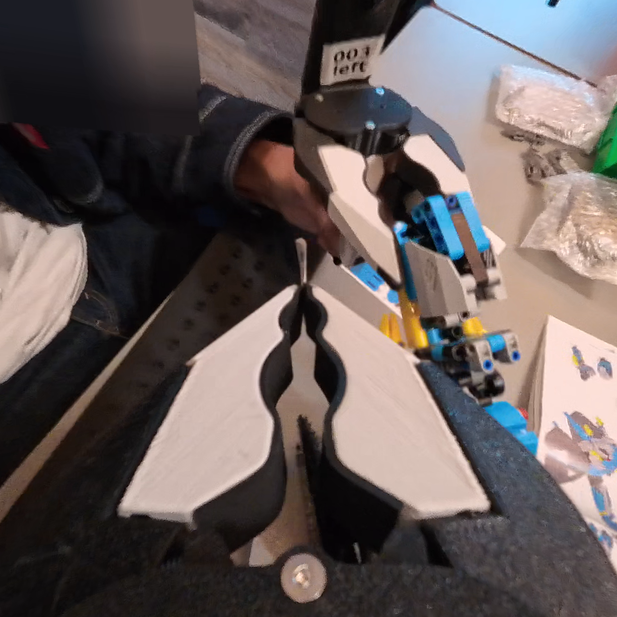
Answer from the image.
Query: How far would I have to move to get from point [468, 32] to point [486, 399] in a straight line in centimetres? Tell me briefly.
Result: Straight-line distance, point [468, 32] to point [486, 399]: 66 centimeters.
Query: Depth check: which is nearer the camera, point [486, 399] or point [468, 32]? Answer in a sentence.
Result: The nearer to the camera, of point [486, 399] and point [468, 32], is point [486, 399].
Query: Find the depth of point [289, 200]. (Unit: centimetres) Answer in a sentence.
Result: From the lens, point [289, 200] is about 33 centimeters away.
